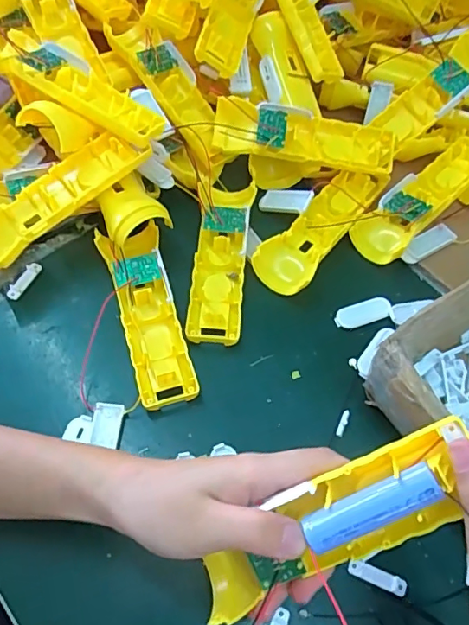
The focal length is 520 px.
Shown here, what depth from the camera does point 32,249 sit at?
0.447 meters

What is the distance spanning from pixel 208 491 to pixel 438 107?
42.2 cm

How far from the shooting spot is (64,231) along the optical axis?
1.515ft

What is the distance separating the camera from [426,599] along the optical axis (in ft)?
1.050

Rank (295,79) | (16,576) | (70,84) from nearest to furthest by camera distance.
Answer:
(16,576)
(70,84)
(295,79)

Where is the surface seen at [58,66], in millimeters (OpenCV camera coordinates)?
(-147, -205, 435)

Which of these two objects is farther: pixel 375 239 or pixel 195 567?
pixel 375 239

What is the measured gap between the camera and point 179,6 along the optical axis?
1.535 feet

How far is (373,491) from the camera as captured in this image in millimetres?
236

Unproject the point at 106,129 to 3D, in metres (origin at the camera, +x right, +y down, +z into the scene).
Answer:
(-0.106, -0.152, 0.432)

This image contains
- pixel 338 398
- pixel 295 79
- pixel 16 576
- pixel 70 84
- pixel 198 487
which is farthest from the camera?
pixel 295 79

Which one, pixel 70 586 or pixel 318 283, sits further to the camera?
pixel 318 283

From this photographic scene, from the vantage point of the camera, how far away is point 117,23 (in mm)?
509

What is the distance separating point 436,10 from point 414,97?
0.416 ft

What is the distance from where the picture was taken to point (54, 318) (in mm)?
420

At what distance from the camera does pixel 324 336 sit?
41.8 centimetres

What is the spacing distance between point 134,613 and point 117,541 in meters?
0.043

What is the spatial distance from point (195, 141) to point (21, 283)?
0.200 m

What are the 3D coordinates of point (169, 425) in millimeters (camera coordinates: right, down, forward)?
(-49, 85, 384)

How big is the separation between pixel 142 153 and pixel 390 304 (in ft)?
0.787

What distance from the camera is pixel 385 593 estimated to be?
0.322 m

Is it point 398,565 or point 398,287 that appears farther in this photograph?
point 398,287

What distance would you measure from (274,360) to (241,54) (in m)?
0.290
